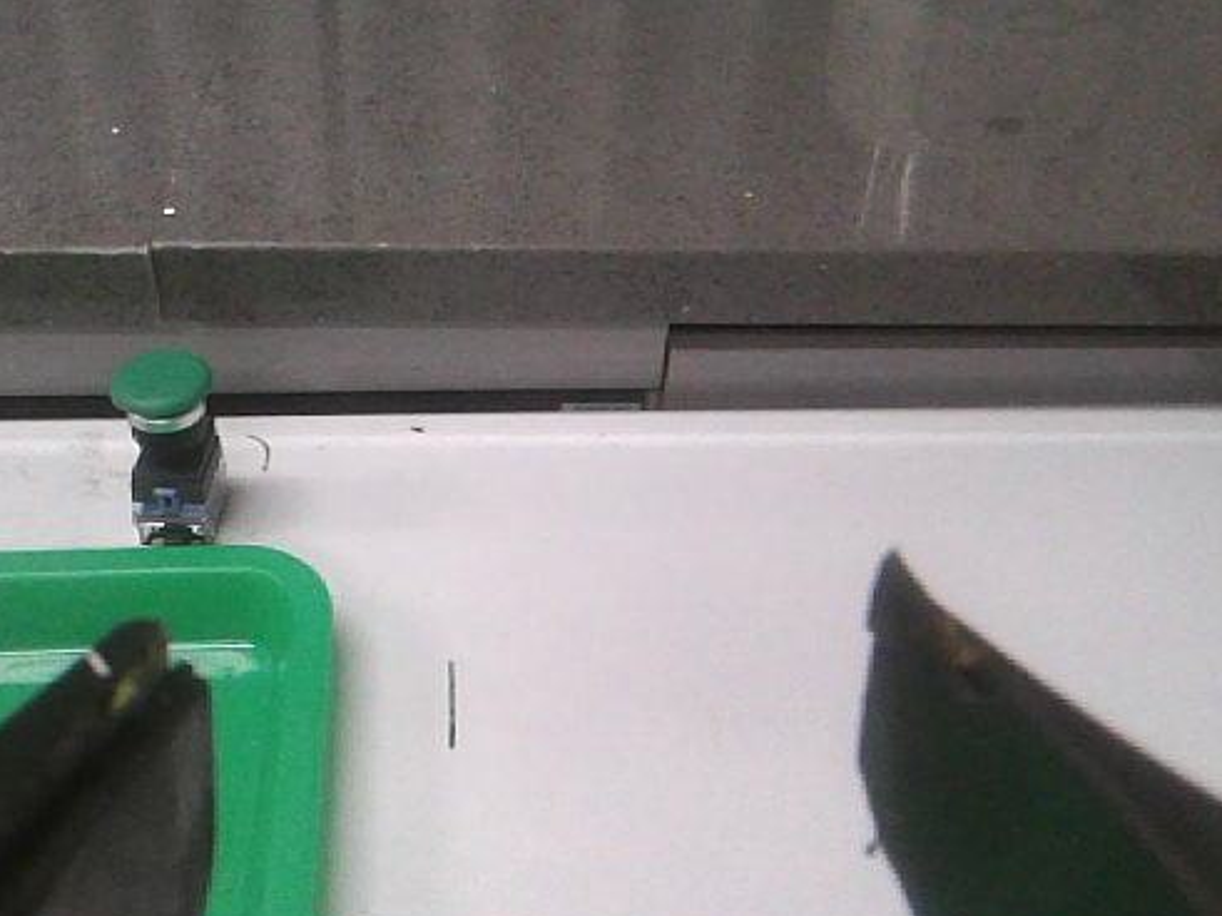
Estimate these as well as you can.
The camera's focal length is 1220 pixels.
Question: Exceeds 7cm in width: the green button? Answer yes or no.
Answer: No

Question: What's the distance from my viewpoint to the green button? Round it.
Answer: From the viewpoint of this photo, the green button is 47cm away.

